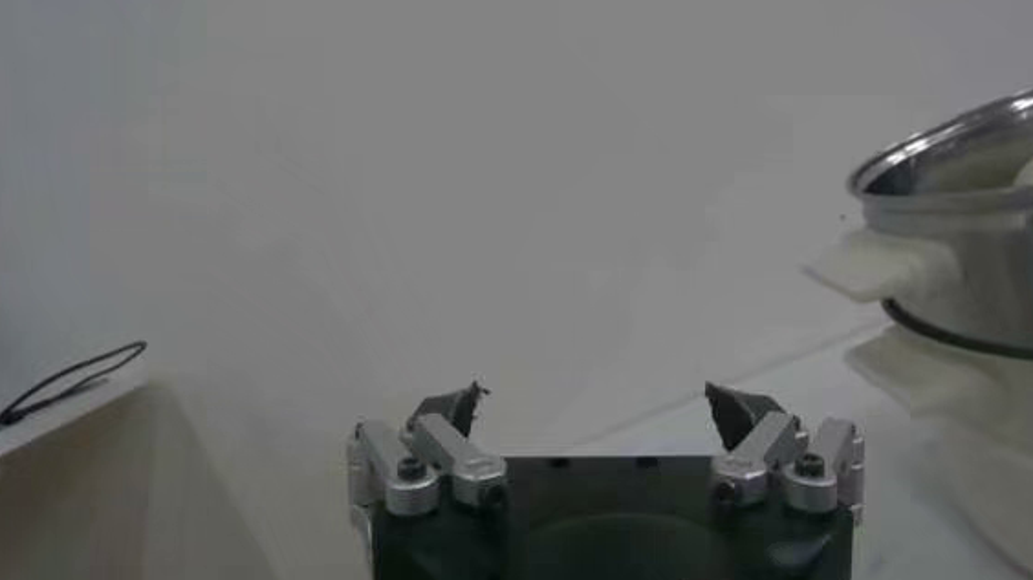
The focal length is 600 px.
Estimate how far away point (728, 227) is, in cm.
64.3
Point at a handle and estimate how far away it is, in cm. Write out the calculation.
Pixel: (878, 266)
Endpoints: (810, 265), (958, 265)
Size in the image = 958 - 810 = 148 px
Physical size ≈ 7.6 cm
Distance = focal length × physical size / size in the image = 600 × 7.6 / 148 = 30.8 cm
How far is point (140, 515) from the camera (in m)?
0.68
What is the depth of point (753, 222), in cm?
64.3
